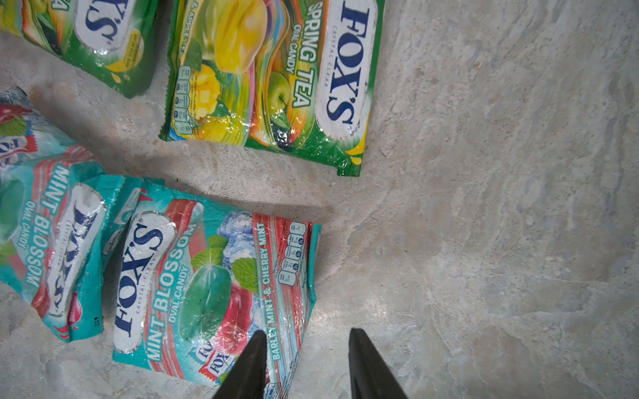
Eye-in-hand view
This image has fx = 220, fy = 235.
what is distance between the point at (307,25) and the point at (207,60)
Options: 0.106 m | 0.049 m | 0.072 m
0.072 m
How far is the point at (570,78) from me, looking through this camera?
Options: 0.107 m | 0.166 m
0.166 m
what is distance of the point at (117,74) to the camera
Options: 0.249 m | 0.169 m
0.169 m
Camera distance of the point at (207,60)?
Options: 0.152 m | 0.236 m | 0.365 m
0.152 m
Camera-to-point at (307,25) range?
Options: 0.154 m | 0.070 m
0.154 m
